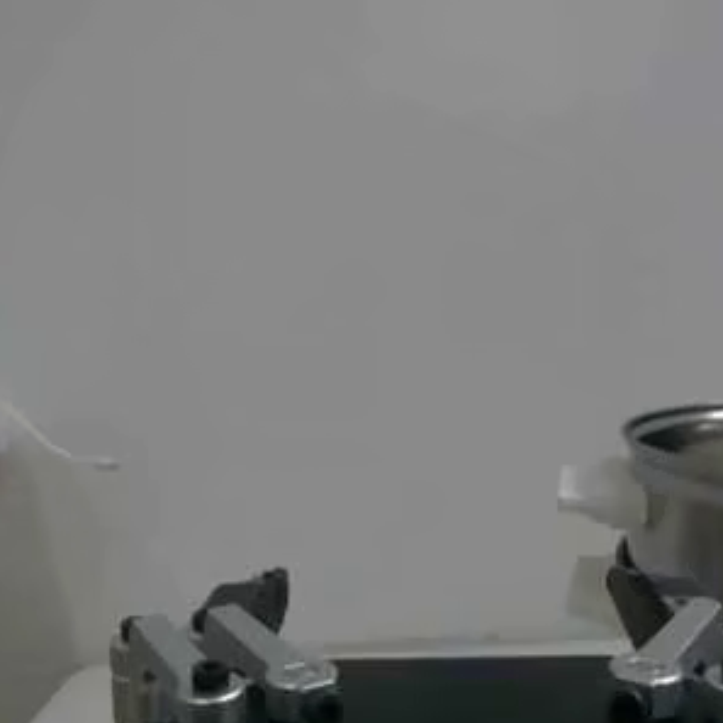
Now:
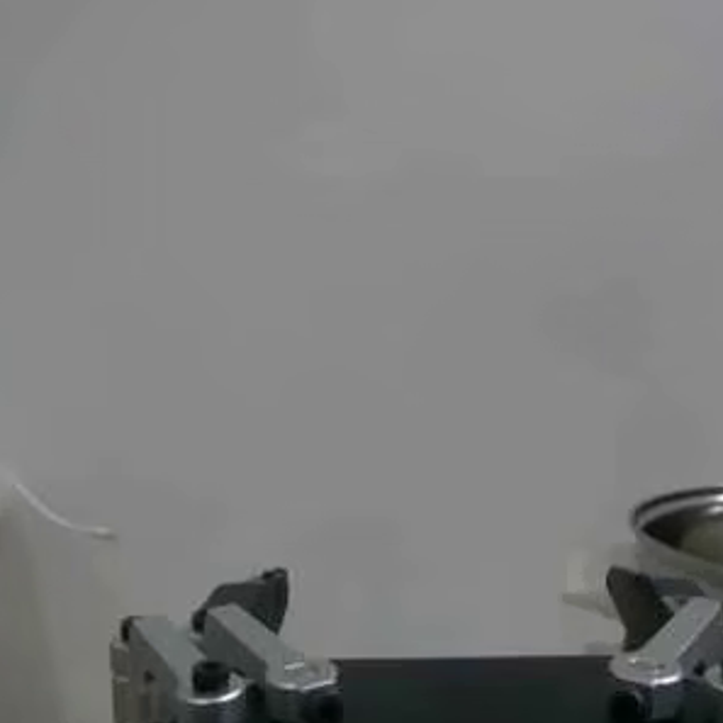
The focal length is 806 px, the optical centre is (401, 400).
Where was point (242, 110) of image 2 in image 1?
[231, 38]
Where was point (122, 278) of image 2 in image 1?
[116, 212]
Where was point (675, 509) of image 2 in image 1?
[668, 425]
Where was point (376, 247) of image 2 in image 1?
[369, 175]
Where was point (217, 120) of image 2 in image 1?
[207, 48]
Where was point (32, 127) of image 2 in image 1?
[20, 59]
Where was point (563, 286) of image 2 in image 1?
[558, 212]
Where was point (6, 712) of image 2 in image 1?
[18, 642]
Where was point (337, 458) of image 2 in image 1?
[335, 388]
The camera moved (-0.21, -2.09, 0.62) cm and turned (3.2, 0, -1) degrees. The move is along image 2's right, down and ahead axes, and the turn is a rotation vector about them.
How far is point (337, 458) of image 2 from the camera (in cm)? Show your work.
Same point in image 1: (335, 388)
Lens distortion: small
Without the rotation = (335, 388) rotated by (-3.2, 0, 1) degrees = (335, 432)
Disparity in y = 432 - 458 = -26 px
Pixels from centre = 432 - 400 = 32 px
Depth = (focal length * move down - pixels from centre * move ahead) / disparity = (806 * (-2.09) - 32 * 0.62) / (-26) = (-1684.54 - 19.84) / (-26) = -1704.38 / (-26) = 65.6 cm
